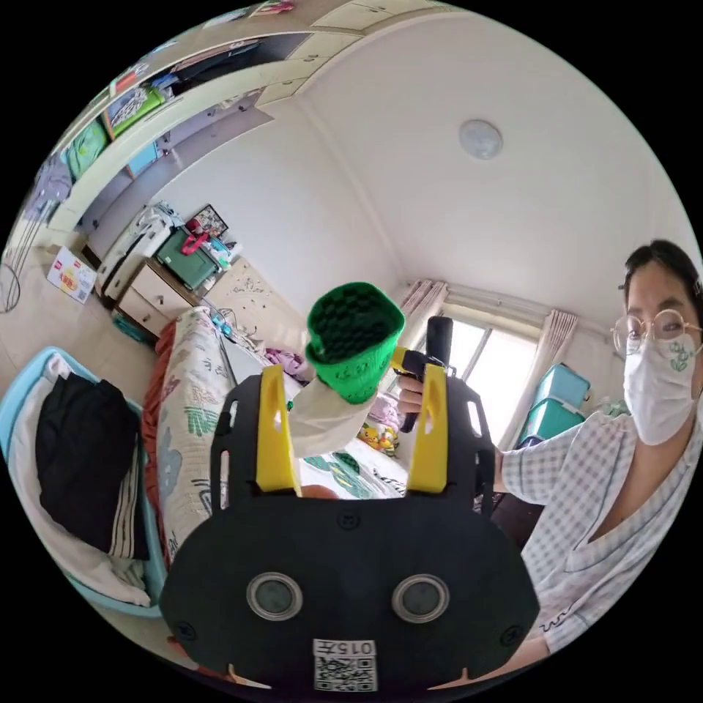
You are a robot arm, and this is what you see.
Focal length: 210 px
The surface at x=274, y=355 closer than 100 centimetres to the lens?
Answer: no
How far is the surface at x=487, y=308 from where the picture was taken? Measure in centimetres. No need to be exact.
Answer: Approximately 245 centimetres.
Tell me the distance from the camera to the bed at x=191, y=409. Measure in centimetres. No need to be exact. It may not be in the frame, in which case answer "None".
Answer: I'd estimate 36 centimetres.
